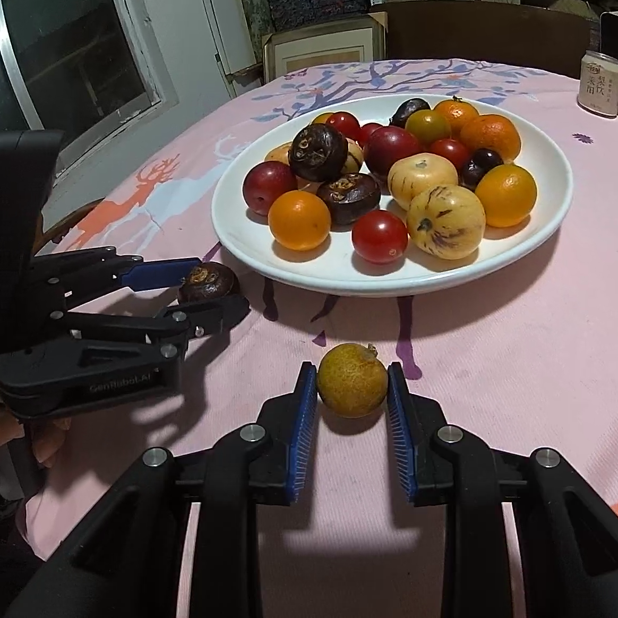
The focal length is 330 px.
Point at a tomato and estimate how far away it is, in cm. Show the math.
Location: (378, 235)
Edges: (351, 237), (408, 237)
Size in pixels = 408 - 351 = 57 px
Physical size ≈ 2.9 cm
Distance from the camera = focal length · physical size / size in pixels = 330 · 2.9 / 57 = 16.8 cm
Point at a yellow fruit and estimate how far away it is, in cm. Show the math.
Location: (351, 374)
Edges: (352, 343), (352, 417)
Size in pixels = 417 - 343 = 74 px
Physical size ≈ 2.8 cm
Distance from the camera = focal length · physical size / size in pixels = 330 · 2.8 / 74 = 12.5 cm
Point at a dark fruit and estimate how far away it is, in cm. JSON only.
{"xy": [319, 147], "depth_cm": 19.2}
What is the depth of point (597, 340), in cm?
13.0
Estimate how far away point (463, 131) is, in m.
0.21
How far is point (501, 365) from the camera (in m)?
0.14
